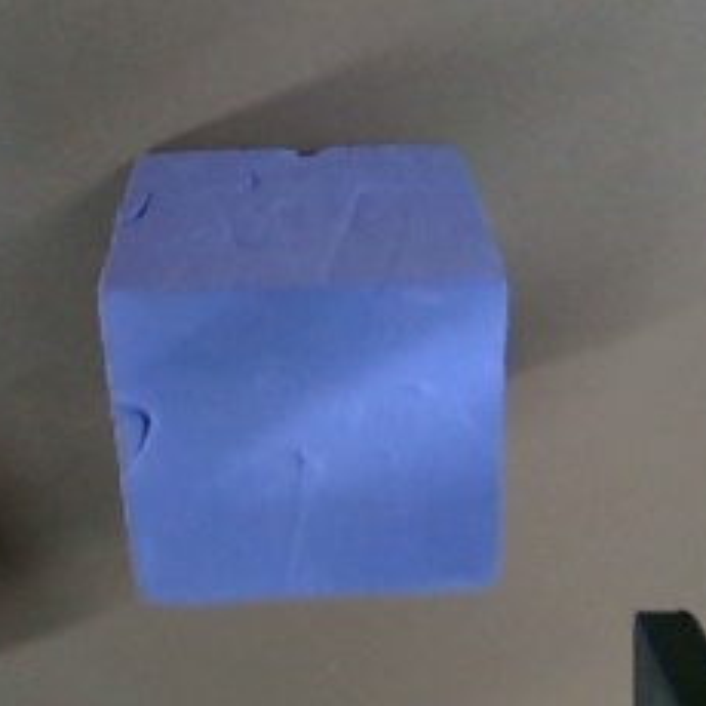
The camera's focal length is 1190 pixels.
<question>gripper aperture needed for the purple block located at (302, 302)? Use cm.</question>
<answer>6.0</answer>
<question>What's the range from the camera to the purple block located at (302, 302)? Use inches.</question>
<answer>7.1</answer>
